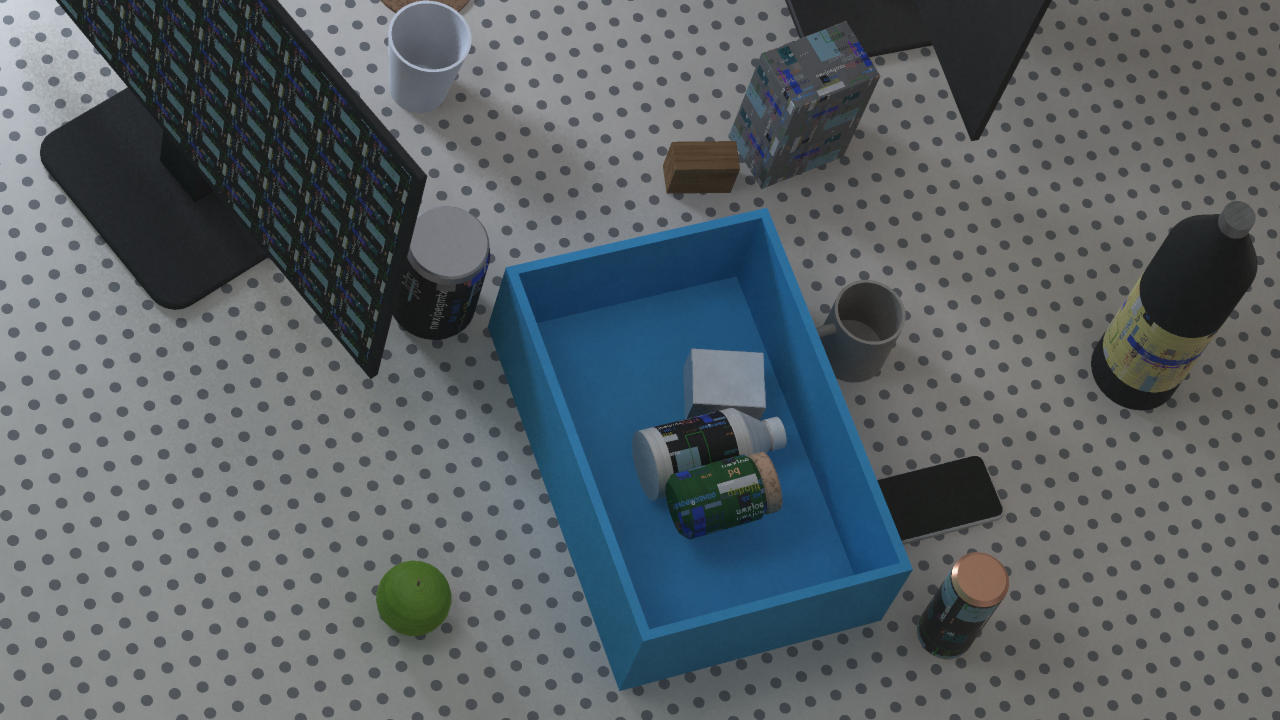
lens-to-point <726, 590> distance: 3.2 meters
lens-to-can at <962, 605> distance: 3.1 meters
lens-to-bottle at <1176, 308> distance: 3.2 meters
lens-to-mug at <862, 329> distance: 3.3 meters
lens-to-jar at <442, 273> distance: 3.1 meters
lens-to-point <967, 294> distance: 3.4 meters
